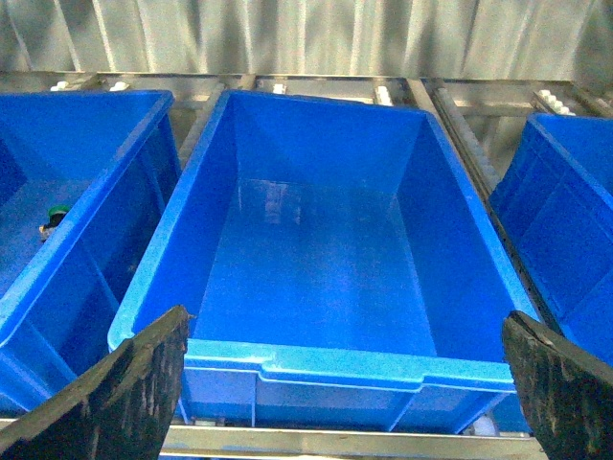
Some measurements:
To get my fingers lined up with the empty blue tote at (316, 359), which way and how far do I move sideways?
0.1 cm left
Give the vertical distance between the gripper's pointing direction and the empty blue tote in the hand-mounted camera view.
14.7 cm down
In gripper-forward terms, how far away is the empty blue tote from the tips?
11.8 cm
